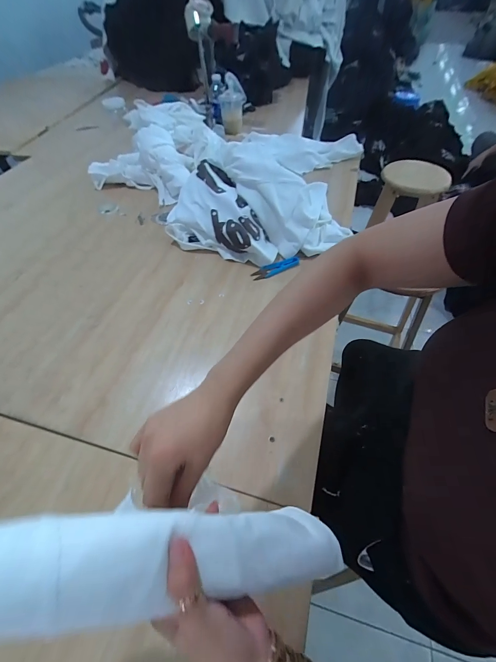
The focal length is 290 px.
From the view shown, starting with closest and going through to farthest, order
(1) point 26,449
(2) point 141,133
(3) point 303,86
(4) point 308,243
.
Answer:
(1) point 26,449 → (4) point 308,243 → (2) point 141,133 → (3) point 303,86

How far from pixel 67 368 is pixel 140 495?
37.6 centimetres

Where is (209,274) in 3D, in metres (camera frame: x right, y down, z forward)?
(-0.090, -0.133, 0.684)

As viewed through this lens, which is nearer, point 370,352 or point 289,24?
point 370,352

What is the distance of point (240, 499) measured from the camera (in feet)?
1.30

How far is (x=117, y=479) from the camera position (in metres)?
0.41

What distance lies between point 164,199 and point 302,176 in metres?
0.46

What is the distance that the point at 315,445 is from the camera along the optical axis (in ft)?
1.44

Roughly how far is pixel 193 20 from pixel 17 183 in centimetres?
103.5

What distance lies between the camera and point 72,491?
15.68 inches

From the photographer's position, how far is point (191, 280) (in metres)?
0.68

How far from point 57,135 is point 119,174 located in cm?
64.5

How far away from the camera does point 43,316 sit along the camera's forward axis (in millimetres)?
606

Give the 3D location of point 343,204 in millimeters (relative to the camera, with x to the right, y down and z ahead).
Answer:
(371, -490, 1130)

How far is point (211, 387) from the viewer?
0.882 feet

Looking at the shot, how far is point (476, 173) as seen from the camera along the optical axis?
1.88 meters

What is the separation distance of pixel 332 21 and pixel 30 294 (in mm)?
2160

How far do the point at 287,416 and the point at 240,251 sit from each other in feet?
1.31

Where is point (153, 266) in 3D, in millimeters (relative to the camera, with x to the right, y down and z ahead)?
(-231, -156, 711)

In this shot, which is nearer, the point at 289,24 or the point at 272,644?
the point at 272,644

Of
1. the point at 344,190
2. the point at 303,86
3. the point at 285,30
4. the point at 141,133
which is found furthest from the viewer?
the point at 303,86

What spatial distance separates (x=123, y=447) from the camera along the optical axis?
0.45m

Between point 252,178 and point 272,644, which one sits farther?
point 252,178
